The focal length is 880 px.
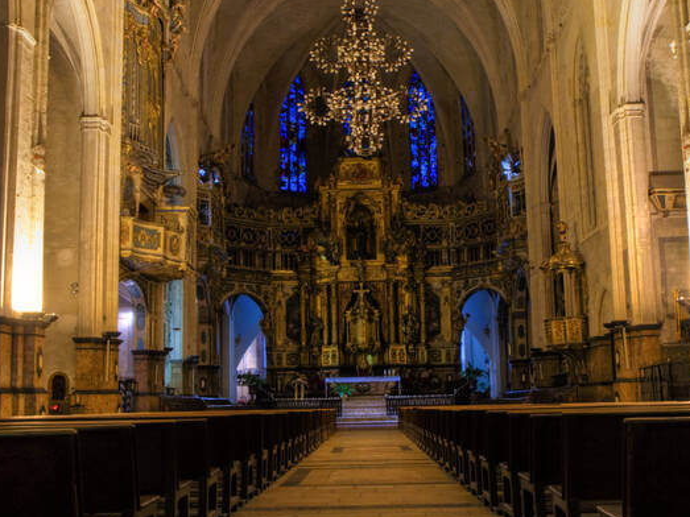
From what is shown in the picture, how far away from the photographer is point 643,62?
18.3 m

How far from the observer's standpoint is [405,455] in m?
12.9

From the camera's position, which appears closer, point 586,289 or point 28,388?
point 28,388

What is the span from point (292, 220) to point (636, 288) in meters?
19.7

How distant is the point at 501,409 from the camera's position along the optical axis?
660cm

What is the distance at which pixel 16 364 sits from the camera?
43.7ft

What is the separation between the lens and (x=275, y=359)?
112ft

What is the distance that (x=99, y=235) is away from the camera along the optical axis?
1816 centimetres

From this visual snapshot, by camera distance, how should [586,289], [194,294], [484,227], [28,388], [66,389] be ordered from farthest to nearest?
[484,227] > [194,294] > [586,289] > [66,389] > [28,388]

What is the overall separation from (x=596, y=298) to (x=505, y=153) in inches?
411

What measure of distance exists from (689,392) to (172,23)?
50.5 ft

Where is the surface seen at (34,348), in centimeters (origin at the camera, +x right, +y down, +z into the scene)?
(-483, 141, 1375)

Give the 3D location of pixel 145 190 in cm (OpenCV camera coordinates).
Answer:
(-497, -170, 2200)

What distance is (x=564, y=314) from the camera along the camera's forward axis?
22109 millimetres

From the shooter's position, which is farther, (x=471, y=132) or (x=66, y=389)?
(x=471, y=132)

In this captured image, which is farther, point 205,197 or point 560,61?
point 205,197

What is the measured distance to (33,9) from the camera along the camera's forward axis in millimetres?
14471

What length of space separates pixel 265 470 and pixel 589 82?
14831mm

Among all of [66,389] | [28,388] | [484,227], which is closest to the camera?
[28,388]

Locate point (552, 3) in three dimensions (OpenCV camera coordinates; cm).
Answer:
(560, -690, 2359)

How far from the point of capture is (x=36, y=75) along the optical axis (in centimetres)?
1436

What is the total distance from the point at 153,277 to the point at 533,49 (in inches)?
522

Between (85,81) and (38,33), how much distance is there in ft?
13.0
